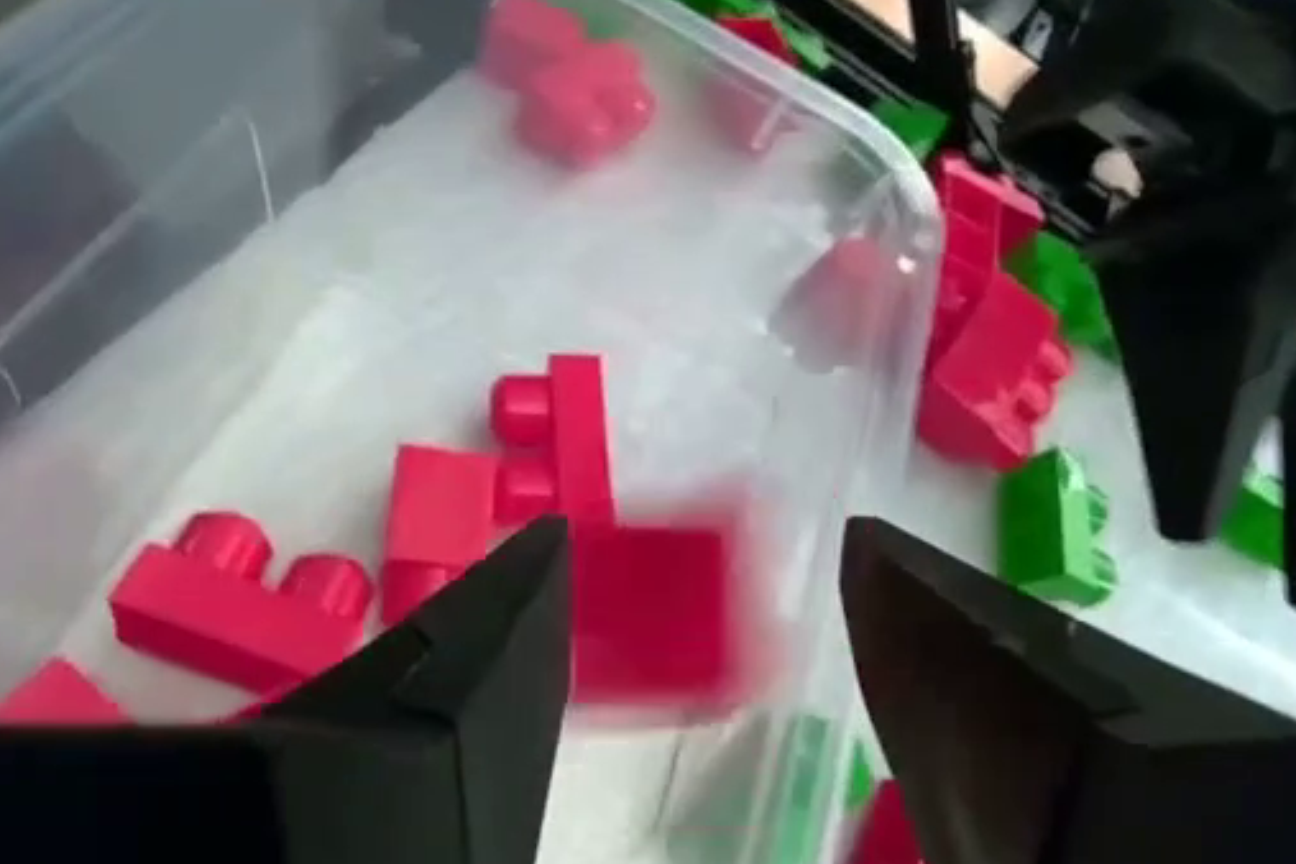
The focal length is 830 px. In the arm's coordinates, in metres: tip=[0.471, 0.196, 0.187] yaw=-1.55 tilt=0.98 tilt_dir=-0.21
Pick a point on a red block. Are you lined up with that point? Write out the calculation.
Red block: at (256, 635)
Spot straight below the gripper: (467, 795)
Error right in the image ≈ -0.065 m
Error up in the image ≈ 0.029 m
Image right, in the arm's axes = (cos(yaw), sin(yaw)) = (cos(-1.55), sin(-1.55)) = (0.021, -1.000)
Image up, in the arm's axes = (-sin(yaw), cos(yaw)) = (1.000, 0.021)
Move = error right · image right + error up · image up = -0.065 · (0.021, -1.000) + 0.029 · (1.000, 0.021) = (0.028, 0.066) m
New position = tip + move = (0.471, 0.196) + (0.028, 0.066) = (0.499, 0.262) m
Length of the move = √(0.028² + 0.066²) = 0.072 m
Lined up (within 0.02 m)? 0.072 ≥ 0.02, so no
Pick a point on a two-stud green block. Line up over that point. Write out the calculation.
Two-stud green block: at (1046, 262)
Spot straight below the gripper: (467, 795)
Error right in the image ≈ 0.270 m
Error up in the image ≈ 0.266 m
Image right, in the arm's axes = (cos(yaw), sin(yaw)) = (cos(-1.55), sin(-1.55)) = (0.021, -1.000)
Image up, in the arm's axes = (-sin(yaw), cos(yaw)) = (1.000, 0.021)
Move = error right · image right + error up · image up = 0.270 · (0.021, -1.000) + 0.266 · (1.000, 0.021) = (0.272, -0.264) m
New position = tip + move = (0.471, 0.196) + (0.272, -0.264) = (0.743, -0.068) m
Length of the move = √(0.272² + (-0.264)²) = 0.379 m
Lined up to begin with (within 0.02 m)? 0.379 ≥ 0.02, so no
